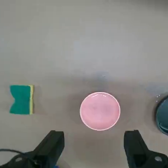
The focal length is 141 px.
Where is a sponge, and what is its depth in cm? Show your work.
Location: (21, 99)
Opposite edges: (21, 114), (21, 85)
Size in the image = 114 − 85 = 29 px
Actual size ≈ 10.6 cm
Depth = focal length × actual size / size in the image = 141 × 10.6 / 29 = 51.5 cm
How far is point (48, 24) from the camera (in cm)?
46.4
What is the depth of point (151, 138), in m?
0.55
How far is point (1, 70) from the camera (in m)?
0.48
